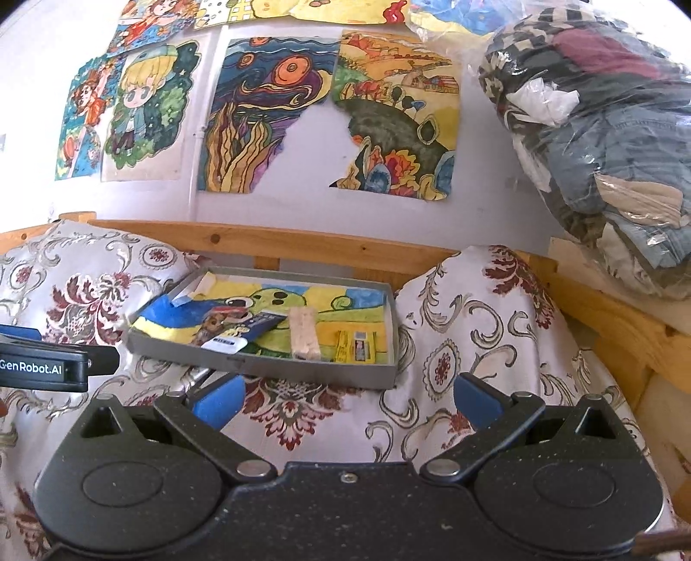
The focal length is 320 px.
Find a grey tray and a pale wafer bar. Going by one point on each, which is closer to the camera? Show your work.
Grey tray: at (268, 366), depth ≈ 35.4 cm
Pale wafer bar: at (305, 334), depth ≈ 40.3 cm
Compare the depths: 35.4 < 40.3
Closer to the camera: grey tray
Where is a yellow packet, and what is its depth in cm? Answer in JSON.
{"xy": [356, 345], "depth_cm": 41.9}
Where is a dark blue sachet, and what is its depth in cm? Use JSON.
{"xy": [244, 334], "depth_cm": 38.6}
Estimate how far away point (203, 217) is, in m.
0.639
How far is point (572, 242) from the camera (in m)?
0.498
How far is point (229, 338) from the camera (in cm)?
36.5
